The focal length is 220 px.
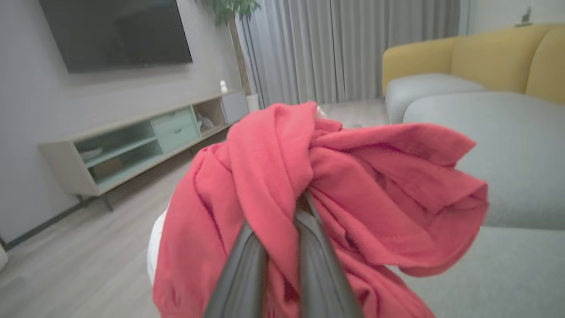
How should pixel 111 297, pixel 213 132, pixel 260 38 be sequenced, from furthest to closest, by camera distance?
pixel 260 38
pixel 213 132
pixel 111 297

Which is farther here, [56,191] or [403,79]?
[403,79]

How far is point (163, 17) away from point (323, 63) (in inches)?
88.18

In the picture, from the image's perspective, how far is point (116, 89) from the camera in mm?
1733

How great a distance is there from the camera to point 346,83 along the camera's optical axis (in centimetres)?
337.2

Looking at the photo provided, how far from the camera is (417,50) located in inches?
90.26

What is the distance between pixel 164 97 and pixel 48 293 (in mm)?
1832

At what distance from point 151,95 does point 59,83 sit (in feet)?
2.320

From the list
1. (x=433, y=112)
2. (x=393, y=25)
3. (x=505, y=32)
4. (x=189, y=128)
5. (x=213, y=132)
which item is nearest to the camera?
(x=433, y=112)

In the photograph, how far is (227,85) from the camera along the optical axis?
309.3 cm

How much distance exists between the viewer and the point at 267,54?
139.60 inches

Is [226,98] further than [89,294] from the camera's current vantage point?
Yes

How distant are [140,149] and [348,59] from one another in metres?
2.999

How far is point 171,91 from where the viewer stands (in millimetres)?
2248

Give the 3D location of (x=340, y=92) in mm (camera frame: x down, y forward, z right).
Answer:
(-1217, 3457, 923)

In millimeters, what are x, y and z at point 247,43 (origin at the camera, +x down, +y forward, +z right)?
(-2075, 3566, -580)

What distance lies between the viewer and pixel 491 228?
0.329 m

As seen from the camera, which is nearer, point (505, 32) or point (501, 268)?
point (501, 268)

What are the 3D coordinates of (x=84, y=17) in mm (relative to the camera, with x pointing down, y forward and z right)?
(-1058, 1421, -1391)

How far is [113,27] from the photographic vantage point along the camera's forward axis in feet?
5.272

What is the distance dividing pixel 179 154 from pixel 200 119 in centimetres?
44.4

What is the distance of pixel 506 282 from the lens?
241 mm

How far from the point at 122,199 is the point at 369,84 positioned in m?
3.394
